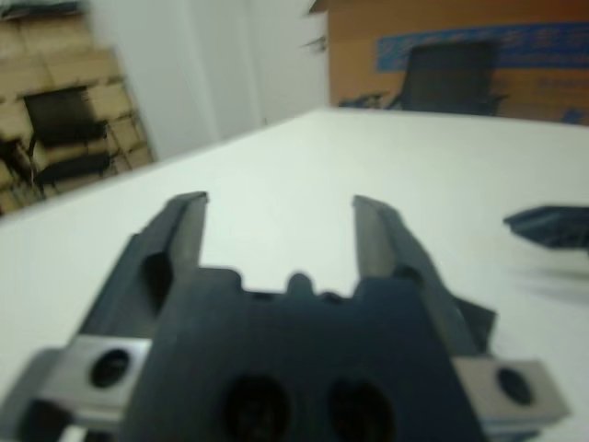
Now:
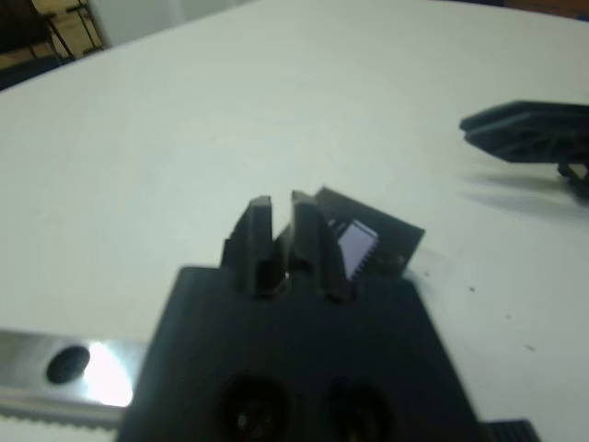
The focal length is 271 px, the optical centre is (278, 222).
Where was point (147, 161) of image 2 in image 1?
[239, 252]
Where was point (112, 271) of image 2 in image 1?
hidden
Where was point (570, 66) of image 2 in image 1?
[576, 170]
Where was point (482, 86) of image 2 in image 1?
[505, 190]
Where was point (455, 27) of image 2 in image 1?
[466, 139]
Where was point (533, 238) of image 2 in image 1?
[583, 321]
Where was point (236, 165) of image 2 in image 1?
[316, 256]
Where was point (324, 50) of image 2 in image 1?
[360, 159]
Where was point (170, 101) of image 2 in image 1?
[244, 201]
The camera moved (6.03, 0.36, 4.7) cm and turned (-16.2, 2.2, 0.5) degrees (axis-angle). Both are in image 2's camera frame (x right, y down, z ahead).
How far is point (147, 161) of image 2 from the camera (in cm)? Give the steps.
Same point in image 1: (239, 252)
Lens distortion: small
Without the rotation = (239, 252) rotated by (16.2, -2.2, -0.5) degrees = (228, 175)
Shift in x = 228 − 147 = 81 px
Pixels from centre = 228 − 278 = -50 px
Depth = (focal length × move right − pixels from centre × move ahead) ÷ shift = (271 × 6.03 − (-50) × 4.7) ÷ 81 = (1634.13 − (-235)) ÷ 81 = 1869.13 ÷ 81 = 23.1 cm
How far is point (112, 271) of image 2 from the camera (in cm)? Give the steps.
Same point in image 1: hidden, so can't triangulate
Depth by eye ≈ 15.6 cm
